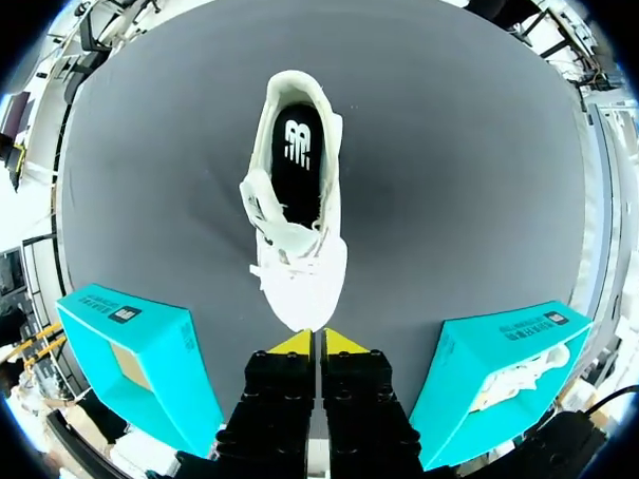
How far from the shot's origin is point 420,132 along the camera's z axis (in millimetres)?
259

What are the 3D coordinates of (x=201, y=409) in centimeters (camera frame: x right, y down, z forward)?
(-22.2, 31.7, 28.1)

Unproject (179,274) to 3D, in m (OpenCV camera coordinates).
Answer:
(-0.228, 0.056, 0.308)

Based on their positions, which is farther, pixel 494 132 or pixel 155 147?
pixel 155 147

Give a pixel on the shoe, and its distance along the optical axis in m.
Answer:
(295, 213), 0.256 m

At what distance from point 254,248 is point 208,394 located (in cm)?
32.1

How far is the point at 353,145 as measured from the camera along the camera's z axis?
0.268 meters

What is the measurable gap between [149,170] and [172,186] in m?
0.070

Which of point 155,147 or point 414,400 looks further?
point 414,400

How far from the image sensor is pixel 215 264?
30.1 centimetres

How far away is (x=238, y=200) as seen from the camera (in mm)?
286

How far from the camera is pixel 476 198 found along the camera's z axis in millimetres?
267

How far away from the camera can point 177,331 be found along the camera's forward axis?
10.77 inches

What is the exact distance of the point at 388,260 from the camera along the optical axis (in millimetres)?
287

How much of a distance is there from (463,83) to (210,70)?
413mm

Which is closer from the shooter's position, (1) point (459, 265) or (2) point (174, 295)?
(1) point (459, 265)

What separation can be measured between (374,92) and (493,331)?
0.392 m

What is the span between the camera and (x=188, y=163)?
0.282m
